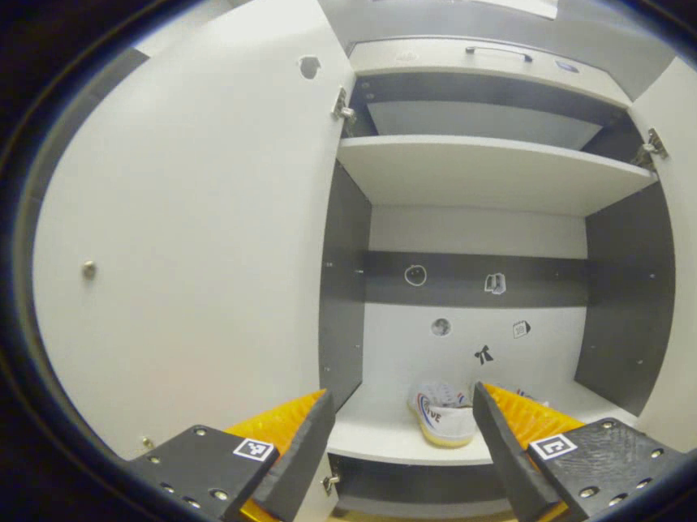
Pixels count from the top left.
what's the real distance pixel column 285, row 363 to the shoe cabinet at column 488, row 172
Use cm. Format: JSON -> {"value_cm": 39.7}
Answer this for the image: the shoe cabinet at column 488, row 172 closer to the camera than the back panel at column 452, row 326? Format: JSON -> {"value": true}
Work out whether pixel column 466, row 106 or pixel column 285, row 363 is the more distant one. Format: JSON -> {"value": "pixel column 466, row 106"}
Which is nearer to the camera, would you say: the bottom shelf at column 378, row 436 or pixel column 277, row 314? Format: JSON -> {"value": "pixel column 277, row 314"}
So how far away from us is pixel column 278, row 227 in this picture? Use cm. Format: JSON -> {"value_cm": 22.0}
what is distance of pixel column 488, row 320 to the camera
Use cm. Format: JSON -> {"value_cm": 45.6}
